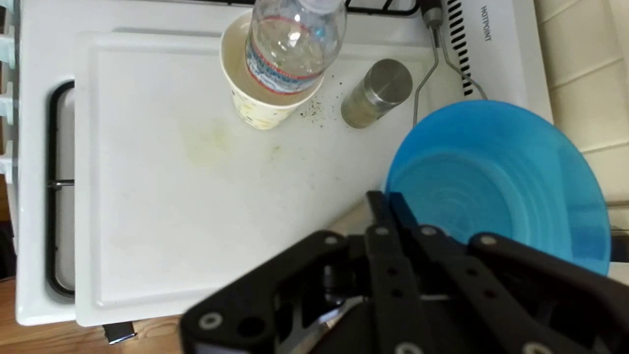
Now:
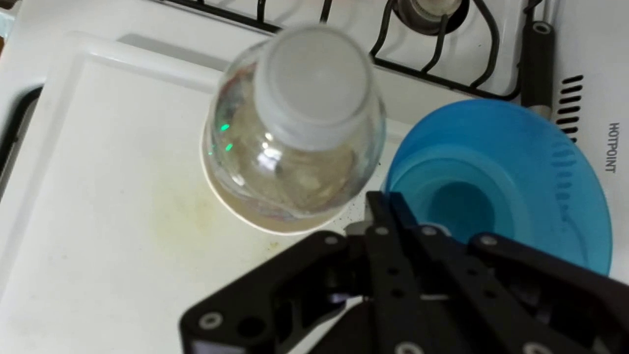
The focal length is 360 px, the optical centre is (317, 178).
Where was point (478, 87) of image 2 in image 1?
[389, 8]
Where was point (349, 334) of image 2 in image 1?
on the gripper
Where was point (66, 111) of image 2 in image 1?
[97, 91]
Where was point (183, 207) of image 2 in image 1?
[204, 137]
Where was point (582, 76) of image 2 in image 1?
out of view
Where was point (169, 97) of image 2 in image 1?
[168, 63]
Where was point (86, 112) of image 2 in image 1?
[112, 88]
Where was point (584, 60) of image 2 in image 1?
out of view
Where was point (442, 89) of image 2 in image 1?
[364, 16]
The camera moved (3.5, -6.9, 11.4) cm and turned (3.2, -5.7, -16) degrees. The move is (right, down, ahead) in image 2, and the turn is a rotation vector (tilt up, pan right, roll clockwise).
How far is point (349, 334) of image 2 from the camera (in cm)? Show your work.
Same point in image 1: it moves with the camera, so can't triangulate
Estimated depth ≈ 8.4 cm
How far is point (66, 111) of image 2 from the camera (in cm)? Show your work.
Same point in image 1: (97, 91)
Lens distortion: small
Corrected for the turn = (97, 91) rotated by (-3.2, 5.7, 16) degrees = (173, 67)
Parallax in x = 173 - 66 = 107 px
Pixels from centre = 173 - 317 = -144 px
Depth = (focal length * move right - pixels from centre * move ahead) / parallax = (360 * 3.5 - (-144) * 11.4) / 107 = (1260 - (-1641.6)) / 107 = 2901.6 / 107 = 27.1 cm
